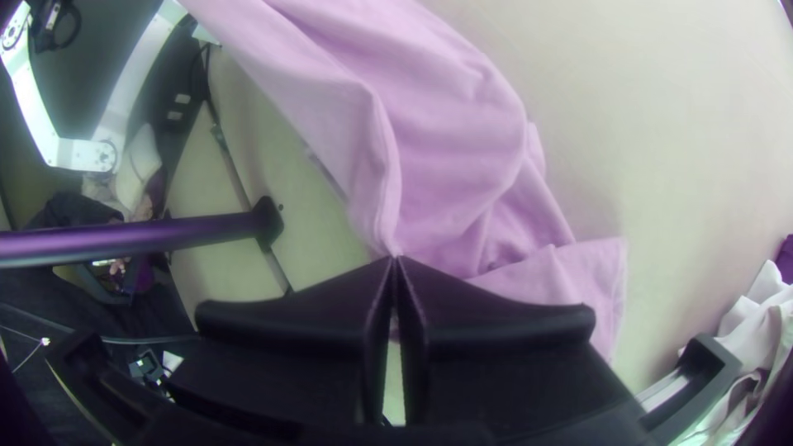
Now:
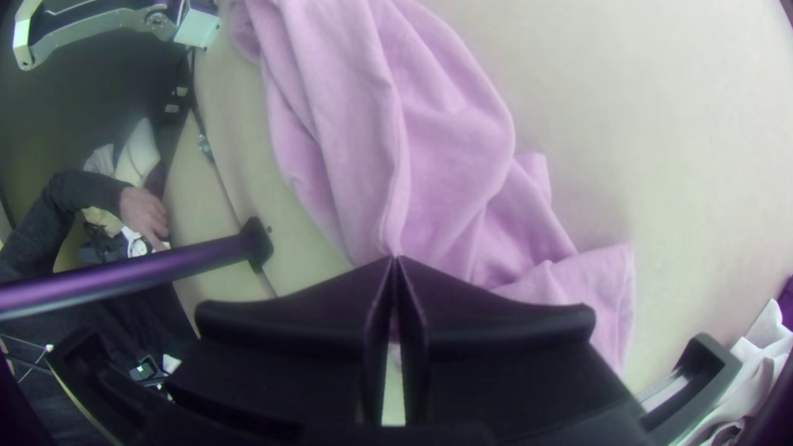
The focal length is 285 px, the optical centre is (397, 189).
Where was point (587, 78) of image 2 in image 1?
[569, 58]
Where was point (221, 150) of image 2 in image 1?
[235, 137]
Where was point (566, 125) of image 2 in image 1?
[553, 97]
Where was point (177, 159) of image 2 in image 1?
[186, 151]
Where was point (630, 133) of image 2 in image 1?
[609, 102]
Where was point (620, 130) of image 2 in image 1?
[600, 100]
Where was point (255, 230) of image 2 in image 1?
[266, 208]
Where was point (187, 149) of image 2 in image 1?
[198, 140]
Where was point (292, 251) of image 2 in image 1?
[302, 227]
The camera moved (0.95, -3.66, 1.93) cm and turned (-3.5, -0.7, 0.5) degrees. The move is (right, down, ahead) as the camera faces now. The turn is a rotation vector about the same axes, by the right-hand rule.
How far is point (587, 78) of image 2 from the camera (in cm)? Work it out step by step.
Match in image 1: (569, 58)
Lens distortion: too large to triangulate
Depth by eye ≈ 13.2 cm
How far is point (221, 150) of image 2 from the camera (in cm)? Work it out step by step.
Match in image 1: (235, 137)
Lens distortion: too large to triangulate
Depth by eye ≈ 29.4 cm
